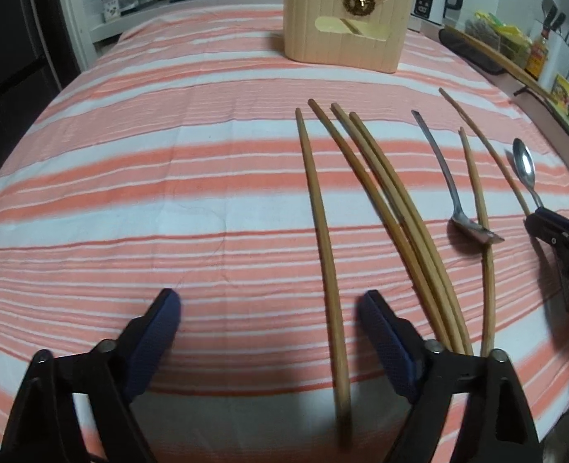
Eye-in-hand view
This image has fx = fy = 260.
**Question:** whether the point at (179, 79) is farther from the viewer than the point at (253, 282)
True or false?
**Answer:** True

**Question:** I'd like the distance from the camera to the point at (131, 341).
**Answer:** Maybe 6.7cm.

**Question:** the point at (364, 36) vs the point at (312, 146), which is further away
**Answer:** The point at (364, 36) is the more distant one.

**Question:** How far back from the lens is the point at (304, 386)?
**Answer:** It's about 9.6cm away.

**Question:** What's the camera's distance to the point at (306, 164)?
**Answer:** 16.7cm.

**Question:** Distance from the point at (312, 146) to the point at (131, 341)?
**Answer:** Roughly 16.5cm in a straight line.

**Question:** If you stretched a string from the point at (306, 164) straight to the point at (253, 282), how long would it be?
**Answer:** It's about 8.8cm.

